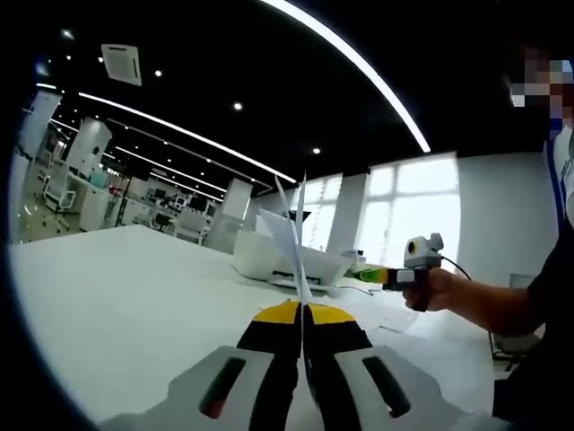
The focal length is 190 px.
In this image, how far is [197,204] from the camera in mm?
5640

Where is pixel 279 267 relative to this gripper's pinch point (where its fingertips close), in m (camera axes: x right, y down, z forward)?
(-0.068, 0.130, 0.512)

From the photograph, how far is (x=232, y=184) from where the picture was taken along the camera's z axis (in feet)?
18.90

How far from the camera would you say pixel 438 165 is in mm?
2248

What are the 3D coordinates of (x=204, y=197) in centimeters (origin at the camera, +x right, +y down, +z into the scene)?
(-337.8, -60.2, 603.8)

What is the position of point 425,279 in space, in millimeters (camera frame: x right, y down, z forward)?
(234, 120, 278)

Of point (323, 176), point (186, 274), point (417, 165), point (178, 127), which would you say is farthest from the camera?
point (323, 176)

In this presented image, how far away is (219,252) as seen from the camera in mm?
955

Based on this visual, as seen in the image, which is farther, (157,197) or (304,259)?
(157,197)

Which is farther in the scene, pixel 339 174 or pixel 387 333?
pixel 339 174

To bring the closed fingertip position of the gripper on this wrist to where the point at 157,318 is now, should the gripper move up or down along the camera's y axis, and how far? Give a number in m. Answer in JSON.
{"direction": "down", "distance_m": 0.067}

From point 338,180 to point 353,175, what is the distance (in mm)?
483

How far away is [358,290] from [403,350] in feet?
2.28

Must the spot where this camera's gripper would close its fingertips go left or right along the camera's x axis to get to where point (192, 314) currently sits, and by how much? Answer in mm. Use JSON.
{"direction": "left", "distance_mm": 141}

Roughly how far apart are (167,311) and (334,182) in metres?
4.15

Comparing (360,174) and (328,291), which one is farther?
(360,174)

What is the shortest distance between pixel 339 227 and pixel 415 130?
7.201 feet

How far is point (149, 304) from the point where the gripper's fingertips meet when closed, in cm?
20.2

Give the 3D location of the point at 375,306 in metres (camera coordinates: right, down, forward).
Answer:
(0.259, 0.312, 0.552)

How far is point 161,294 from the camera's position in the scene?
20.6cm

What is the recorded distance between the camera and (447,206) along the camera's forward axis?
198.9 centimetres

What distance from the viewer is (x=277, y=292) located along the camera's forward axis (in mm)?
492

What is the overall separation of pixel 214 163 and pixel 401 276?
20.162ft

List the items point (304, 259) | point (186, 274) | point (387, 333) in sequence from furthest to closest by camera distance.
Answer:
point (304, 259) → point (186, 274) → point (387, 333)

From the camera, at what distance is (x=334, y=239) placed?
3480 mm

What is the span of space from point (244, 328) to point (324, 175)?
4401 mm

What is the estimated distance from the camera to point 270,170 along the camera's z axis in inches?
175.45
